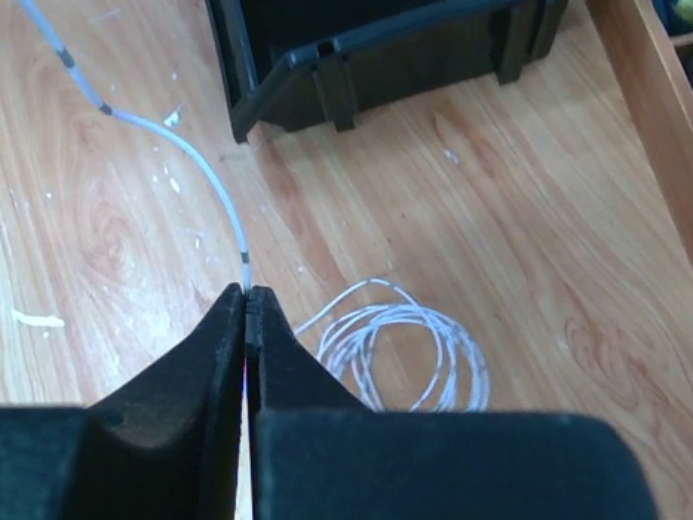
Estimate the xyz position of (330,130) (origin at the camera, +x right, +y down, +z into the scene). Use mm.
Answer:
(-10, -72, 351)

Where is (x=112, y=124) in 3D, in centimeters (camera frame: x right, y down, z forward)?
(-14.1, -8.2, 36.7)

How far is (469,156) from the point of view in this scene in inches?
13.37

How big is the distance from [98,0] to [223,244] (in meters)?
0.192

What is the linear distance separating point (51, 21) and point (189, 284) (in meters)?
0.208

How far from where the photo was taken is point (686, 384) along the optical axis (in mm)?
304

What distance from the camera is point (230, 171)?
35.1 centimetres

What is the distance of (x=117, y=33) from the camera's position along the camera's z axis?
383 mm

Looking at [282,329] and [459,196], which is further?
[459,196]

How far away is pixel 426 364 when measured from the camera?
31.6cm

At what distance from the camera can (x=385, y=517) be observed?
1.25 inches

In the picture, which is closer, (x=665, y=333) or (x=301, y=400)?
(x=301, y=400)

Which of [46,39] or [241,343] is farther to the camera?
[46,39]

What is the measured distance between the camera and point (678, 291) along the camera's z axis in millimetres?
313

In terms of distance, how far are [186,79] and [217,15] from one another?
0.047m

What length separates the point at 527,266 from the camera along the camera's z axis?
323 mm

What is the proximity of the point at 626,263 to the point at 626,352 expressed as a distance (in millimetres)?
42

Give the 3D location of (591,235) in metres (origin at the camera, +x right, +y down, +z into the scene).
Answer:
(0.117, -0.013, 0.323)

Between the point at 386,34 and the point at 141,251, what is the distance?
0.175m

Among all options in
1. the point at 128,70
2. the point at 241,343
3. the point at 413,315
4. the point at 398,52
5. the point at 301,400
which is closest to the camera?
the point at 301,400

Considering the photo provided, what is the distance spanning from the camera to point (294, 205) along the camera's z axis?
1.123ft

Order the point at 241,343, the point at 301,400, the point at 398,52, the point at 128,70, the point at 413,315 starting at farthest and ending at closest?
the point at 128,70
the point at 413,315
the point at 398,52
the point at 241,343
the point at 301,400

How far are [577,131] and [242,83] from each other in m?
0.174
